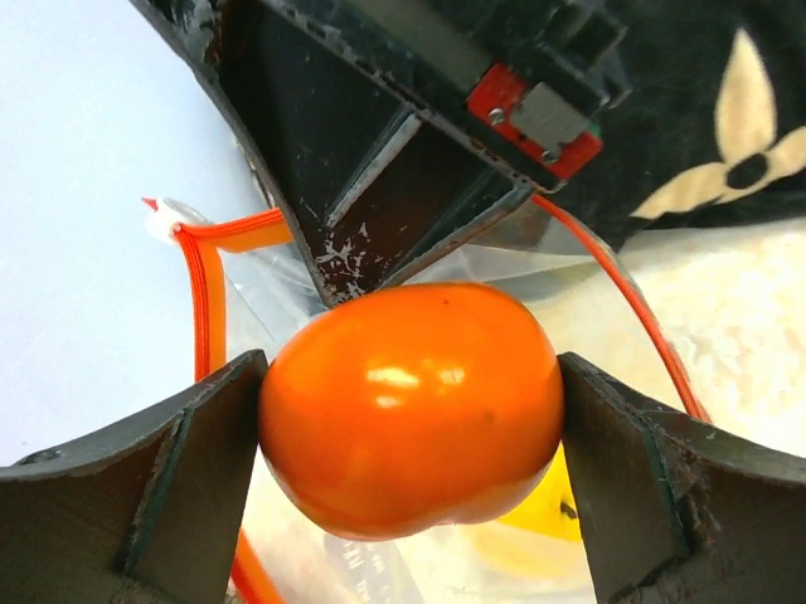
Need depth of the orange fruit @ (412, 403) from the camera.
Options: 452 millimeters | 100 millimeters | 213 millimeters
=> 100 millimeters
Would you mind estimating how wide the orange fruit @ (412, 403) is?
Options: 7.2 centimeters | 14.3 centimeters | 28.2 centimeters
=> 7.2 centimeters
